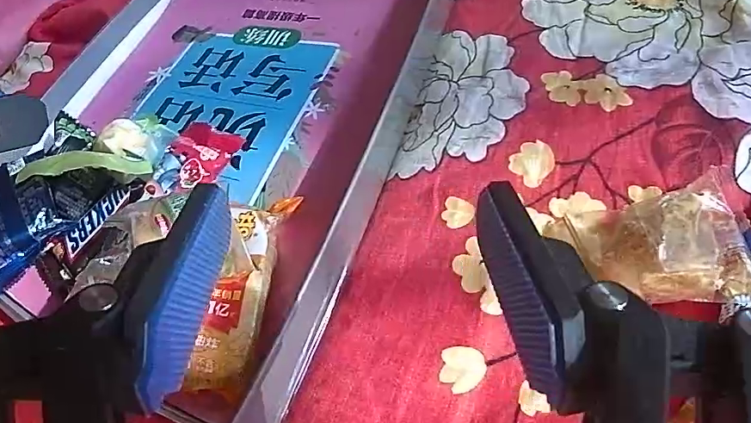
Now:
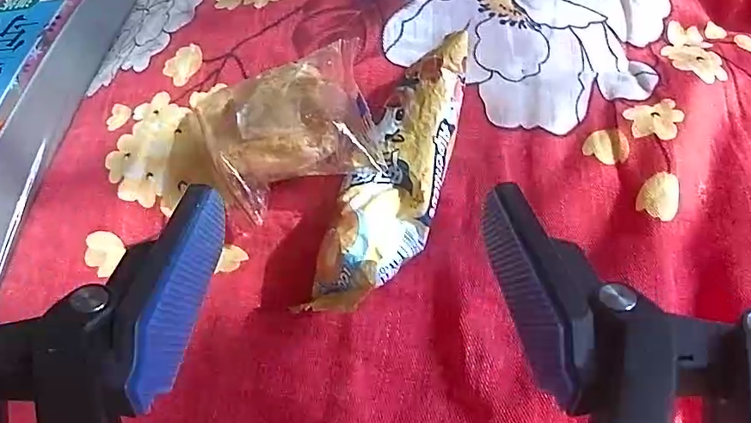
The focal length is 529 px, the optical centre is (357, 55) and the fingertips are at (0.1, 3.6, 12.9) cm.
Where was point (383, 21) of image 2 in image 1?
[733, 145]
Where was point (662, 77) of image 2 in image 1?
out of view
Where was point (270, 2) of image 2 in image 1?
[618, 106]
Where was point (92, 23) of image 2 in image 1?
[406, 94]
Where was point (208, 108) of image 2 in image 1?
[577, 221]
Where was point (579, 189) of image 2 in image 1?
out of view
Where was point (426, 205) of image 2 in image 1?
out of view
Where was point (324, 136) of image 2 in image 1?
[734, 272]
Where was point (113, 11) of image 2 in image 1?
[411, 77]
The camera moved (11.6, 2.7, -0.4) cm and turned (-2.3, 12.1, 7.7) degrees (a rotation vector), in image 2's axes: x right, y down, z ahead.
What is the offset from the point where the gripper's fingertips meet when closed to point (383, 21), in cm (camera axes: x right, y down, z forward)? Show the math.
Same point in image 1: (733, 145)
Lens distortion: too large to triangulate
Depth by eye ≈ 22.6 cm
Right of the camera = (x - centre x) * depth / focal length = (383 - 357) * 22.6 / 529 = 1.1 cm
Down from the camera = (y - centre y) * depth / focal length = (21 - 55) * 22.6 / 529 = -1.5 cm
From the fingertips = (right, down, depth) - fingertips = (1.1, -1.5, 22.6) - (0.1, 3.6, 12.9) = (1.0, -5.1, 9.7) cm
Is that point where the fingertips would close? no
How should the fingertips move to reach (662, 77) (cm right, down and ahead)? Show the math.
Same point in image 1: out of view, so can't triangulate
Depth by eye ≈ 18.8 cm
Right of the camera ≈ 12.3 cm
Down from the camera ≈ 0.9 cm
From the fingertips = (right, down, depth) - fingertips = (12.3, 0.9, 18.8) - (0.1, 3.6, 12.9) = (12.2, -2.7, 5.9) cm
Is that point where the fingertips would close? no
